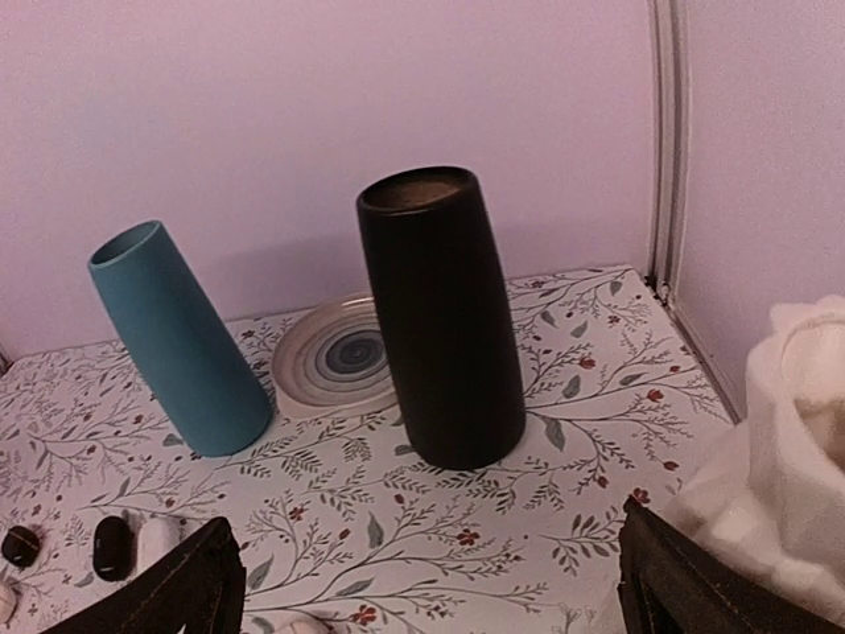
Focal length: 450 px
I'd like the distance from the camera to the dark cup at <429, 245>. 0.232 metres
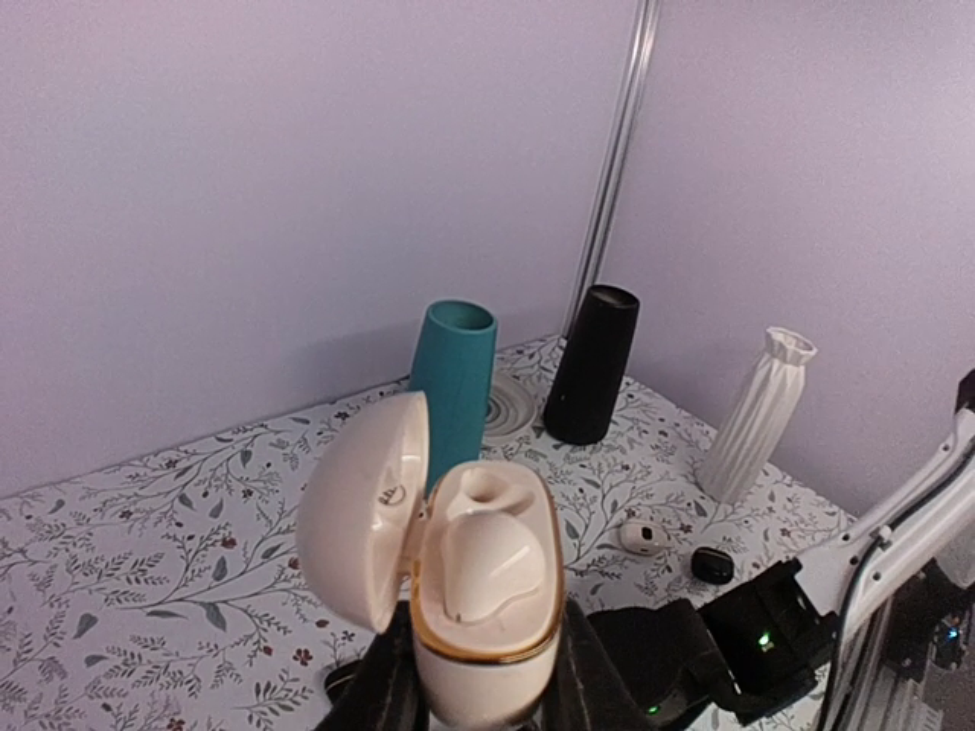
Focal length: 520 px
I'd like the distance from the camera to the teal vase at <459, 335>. 0.478 metres
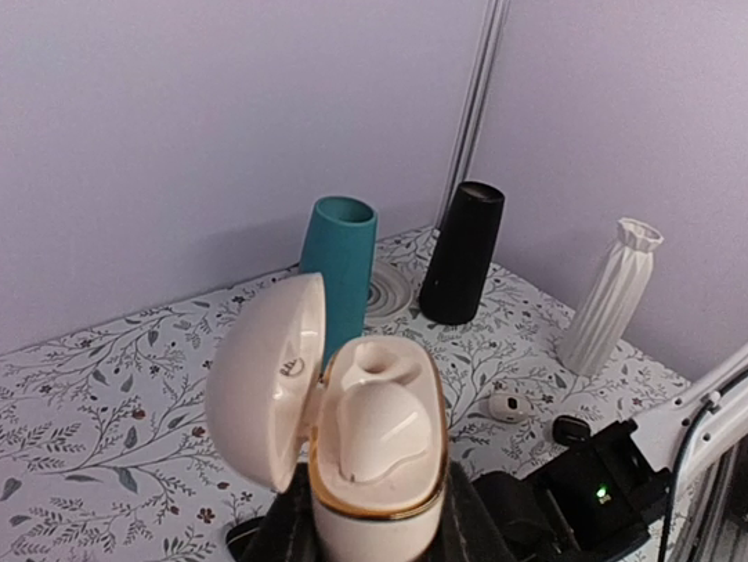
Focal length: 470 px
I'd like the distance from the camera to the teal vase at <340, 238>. 0.492 metres
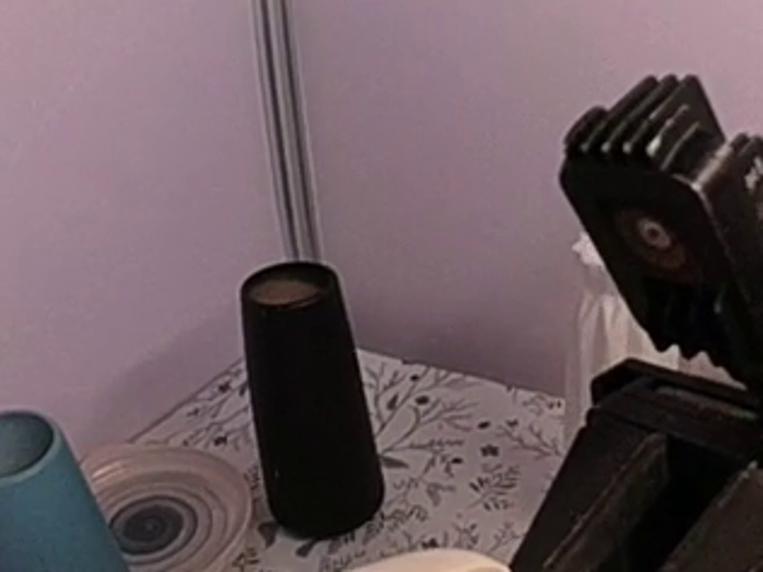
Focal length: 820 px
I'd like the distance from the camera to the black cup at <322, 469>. 0.594 metres
